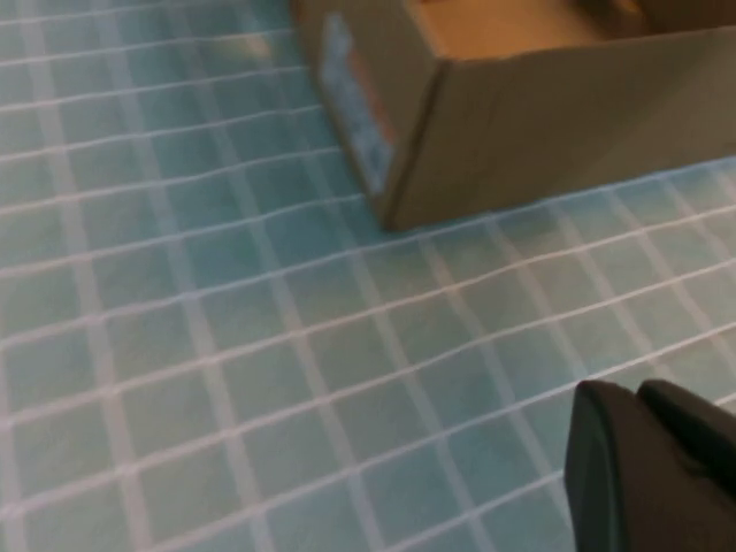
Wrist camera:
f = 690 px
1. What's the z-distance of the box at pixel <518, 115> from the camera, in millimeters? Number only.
351
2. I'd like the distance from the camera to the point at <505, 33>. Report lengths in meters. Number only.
0.517
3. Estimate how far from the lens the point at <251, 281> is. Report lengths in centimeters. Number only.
37.7
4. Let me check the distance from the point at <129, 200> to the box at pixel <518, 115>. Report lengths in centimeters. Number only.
21.6
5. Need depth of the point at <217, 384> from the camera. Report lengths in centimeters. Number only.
34.2
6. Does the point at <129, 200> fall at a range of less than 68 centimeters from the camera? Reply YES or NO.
YES.
